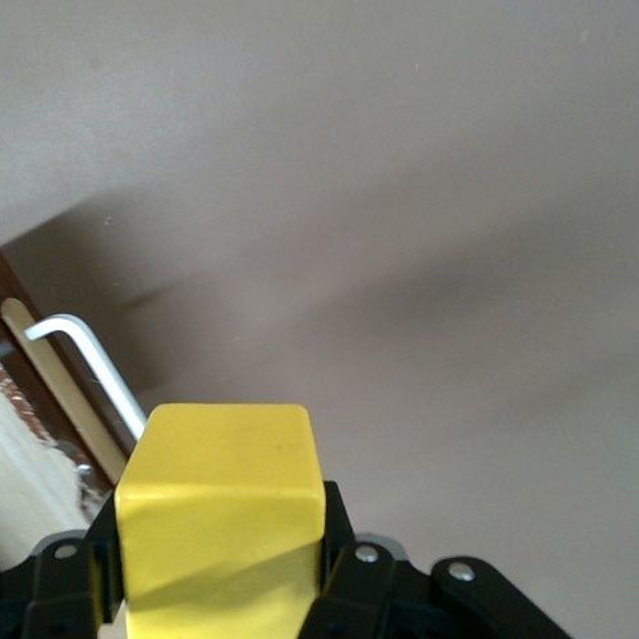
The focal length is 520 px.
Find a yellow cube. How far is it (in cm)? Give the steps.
Location: (218, 495)
Endpoints: (119, 521), (324, 521)
Size in the image = 324 - 119 = 205 px
True size ≈ 4.9 cm
Depth = focal length · true size / size in the image = 520 · 4.9 / 205 = 12.4 cm
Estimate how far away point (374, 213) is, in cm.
43.8
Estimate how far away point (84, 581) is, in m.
0.106
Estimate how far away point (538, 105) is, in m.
0.415
